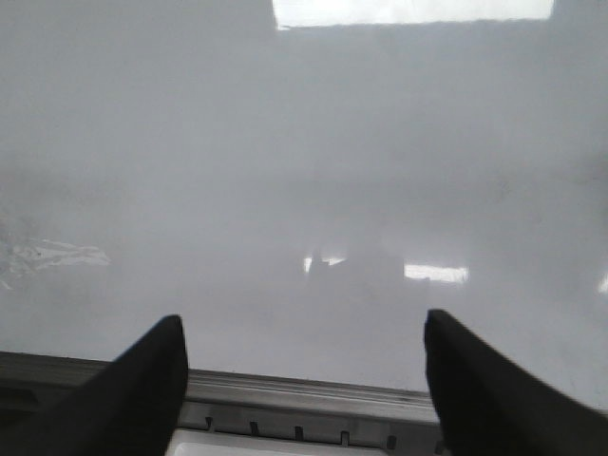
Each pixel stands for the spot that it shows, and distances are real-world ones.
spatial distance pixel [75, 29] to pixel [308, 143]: 17.9cm
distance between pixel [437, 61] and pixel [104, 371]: 26.6cm
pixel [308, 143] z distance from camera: 29.8cm
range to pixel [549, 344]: 27.9cm
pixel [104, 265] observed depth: 31.5cm
